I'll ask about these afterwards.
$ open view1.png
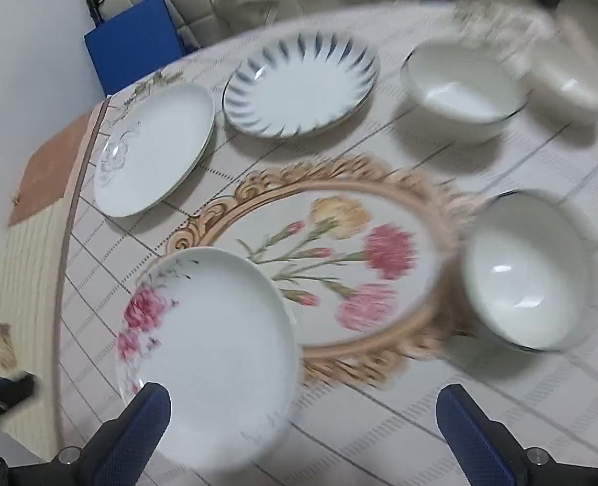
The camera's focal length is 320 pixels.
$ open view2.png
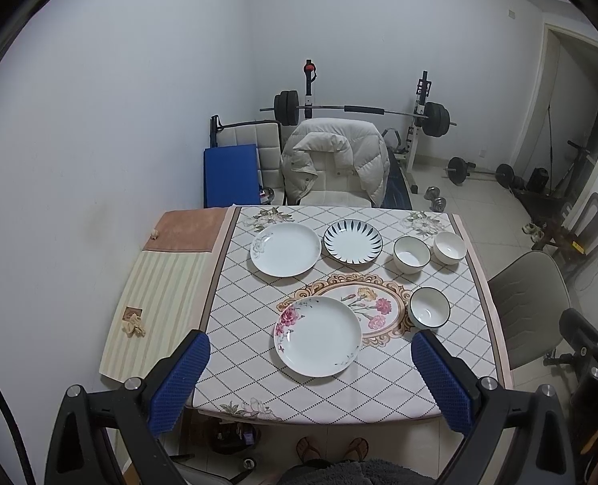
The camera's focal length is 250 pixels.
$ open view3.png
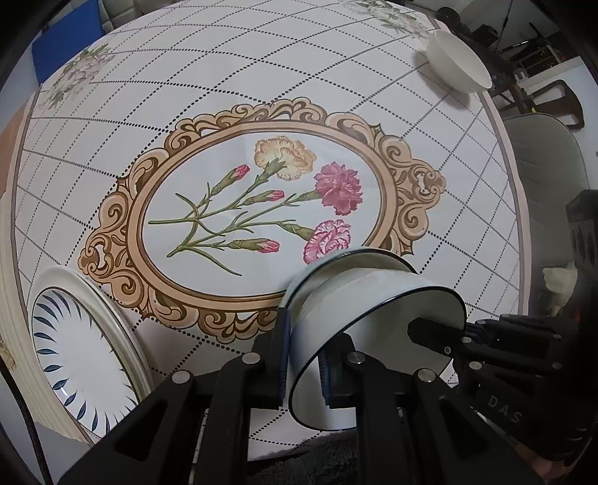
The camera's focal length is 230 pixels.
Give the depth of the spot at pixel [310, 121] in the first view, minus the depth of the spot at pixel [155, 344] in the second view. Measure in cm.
-18.4 cm
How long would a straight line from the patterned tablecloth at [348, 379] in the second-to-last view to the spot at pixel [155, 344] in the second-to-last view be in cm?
Around 49.4 cm
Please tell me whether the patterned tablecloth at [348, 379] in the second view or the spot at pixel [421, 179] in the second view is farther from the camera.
The spot at pixel [421, 179] in the second view
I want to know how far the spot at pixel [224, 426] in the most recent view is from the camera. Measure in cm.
Around 4.5 cm
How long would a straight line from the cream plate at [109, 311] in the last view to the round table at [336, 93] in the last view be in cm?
Around 27.7 cm
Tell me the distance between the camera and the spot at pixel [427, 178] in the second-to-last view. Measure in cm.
Around 212.1 cm
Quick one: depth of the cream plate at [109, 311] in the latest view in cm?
Around 12.4 cm
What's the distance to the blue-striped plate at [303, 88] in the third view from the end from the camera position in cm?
Around 36.8 cm
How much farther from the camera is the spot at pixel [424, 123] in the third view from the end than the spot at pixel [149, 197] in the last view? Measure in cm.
13.8 cm
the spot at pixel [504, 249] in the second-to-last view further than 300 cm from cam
No
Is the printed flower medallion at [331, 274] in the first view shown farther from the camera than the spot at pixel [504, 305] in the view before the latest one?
No
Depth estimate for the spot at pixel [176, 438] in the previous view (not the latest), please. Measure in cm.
Around 74.4 cm
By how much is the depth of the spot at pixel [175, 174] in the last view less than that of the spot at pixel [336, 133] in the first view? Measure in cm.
16.4 cm
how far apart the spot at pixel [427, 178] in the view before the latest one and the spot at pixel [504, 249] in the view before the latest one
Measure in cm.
Around 101.1 cm
